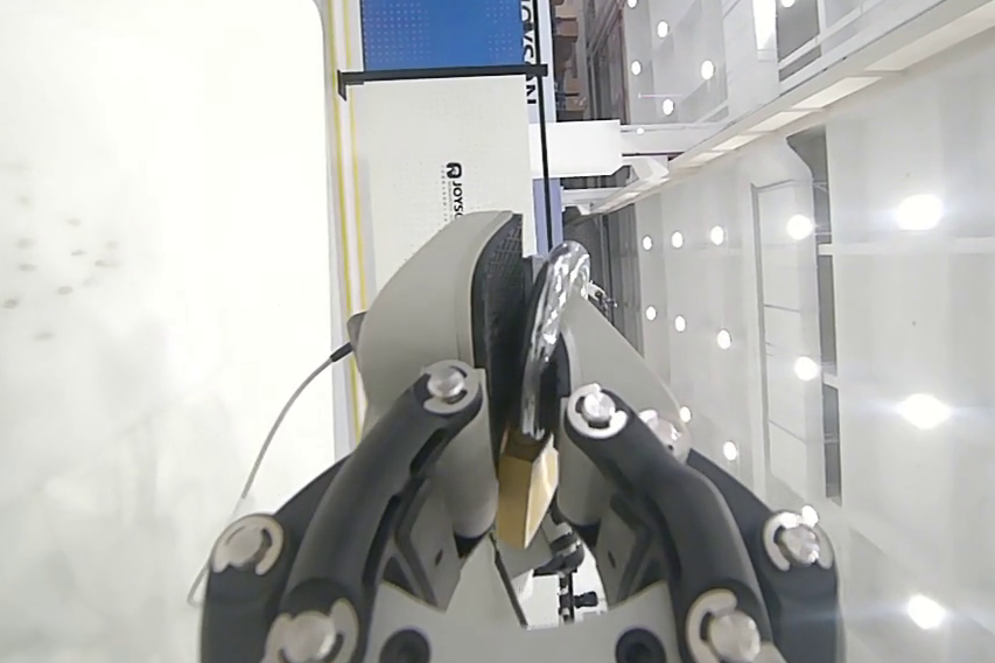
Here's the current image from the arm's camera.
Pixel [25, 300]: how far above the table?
0.0 centimeters

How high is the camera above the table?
19.1 centimeters

